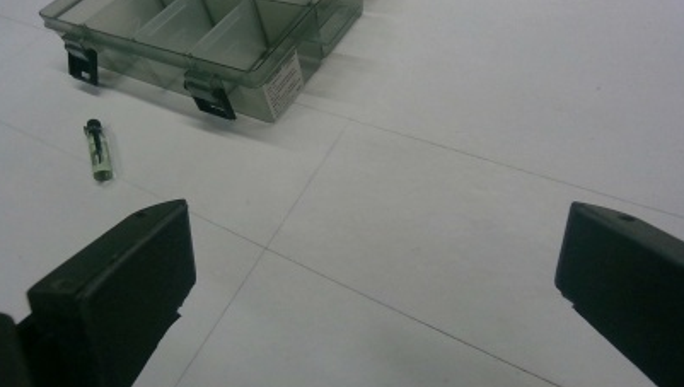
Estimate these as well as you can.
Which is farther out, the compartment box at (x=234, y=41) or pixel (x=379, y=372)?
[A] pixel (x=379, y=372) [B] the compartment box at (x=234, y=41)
[B]
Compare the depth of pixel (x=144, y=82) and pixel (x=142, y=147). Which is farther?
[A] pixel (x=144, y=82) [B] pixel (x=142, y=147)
[A]
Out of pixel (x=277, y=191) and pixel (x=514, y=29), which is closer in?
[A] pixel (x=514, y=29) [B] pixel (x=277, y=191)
[B]
